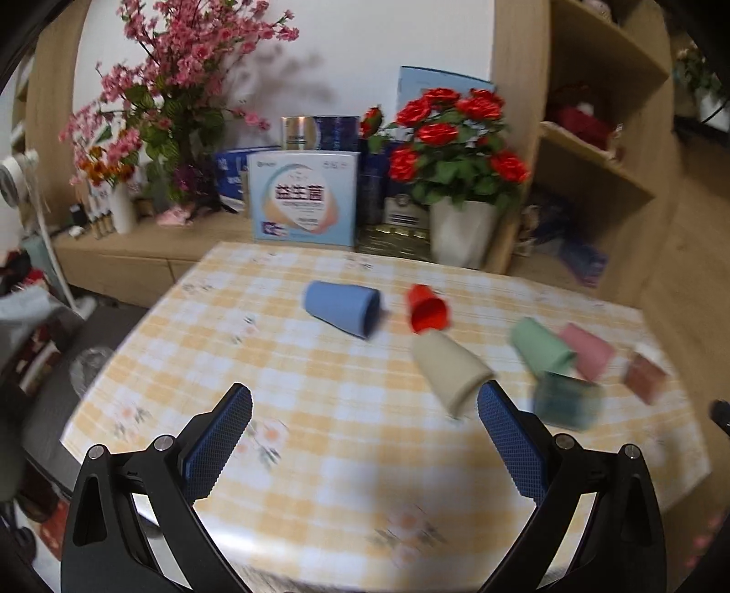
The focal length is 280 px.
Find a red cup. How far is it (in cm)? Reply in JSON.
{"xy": [429, 311], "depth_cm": 43.5}
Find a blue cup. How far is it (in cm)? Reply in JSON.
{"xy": [351, 307], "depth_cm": 37.5}
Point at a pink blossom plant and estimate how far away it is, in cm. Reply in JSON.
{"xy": [171, 99], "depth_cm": 52.3}
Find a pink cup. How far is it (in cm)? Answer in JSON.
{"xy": [594, 353], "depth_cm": 33.0}
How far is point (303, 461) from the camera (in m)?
0.26
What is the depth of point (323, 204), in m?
0.65
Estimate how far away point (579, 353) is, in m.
0.35
